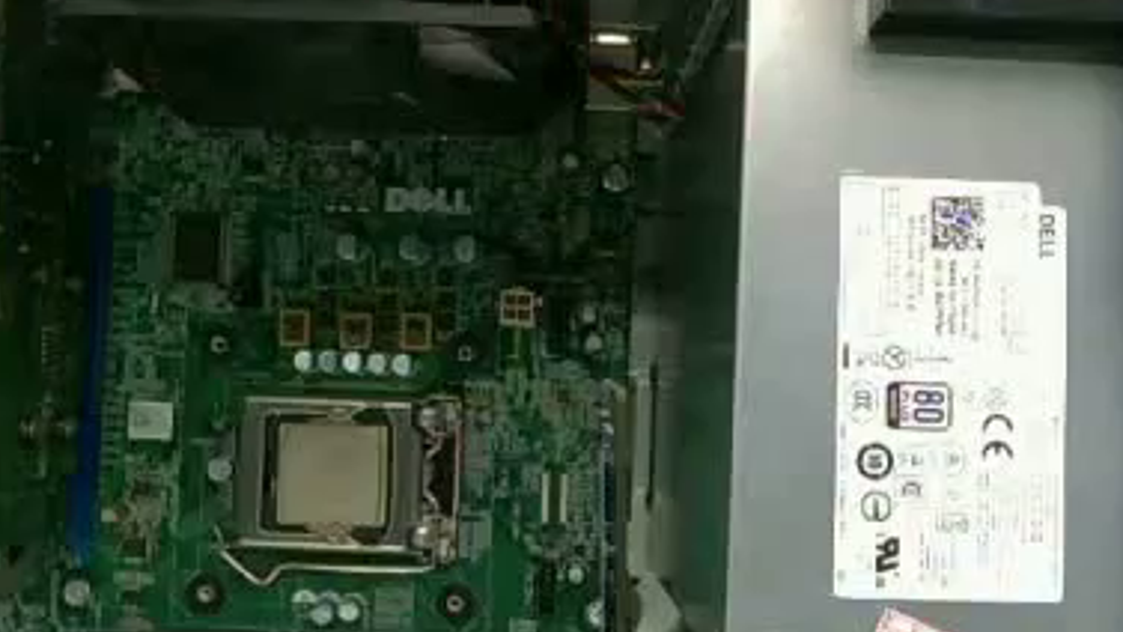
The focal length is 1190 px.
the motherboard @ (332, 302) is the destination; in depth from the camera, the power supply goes farther
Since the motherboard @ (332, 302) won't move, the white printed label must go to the left in the image to meet it.
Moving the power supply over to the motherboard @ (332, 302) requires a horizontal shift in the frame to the left.
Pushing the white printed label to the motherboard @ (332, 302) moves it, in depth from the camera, farther
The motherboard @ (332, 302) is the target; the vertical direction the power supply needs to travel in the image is down.
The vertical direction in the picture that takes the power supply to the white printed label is down.
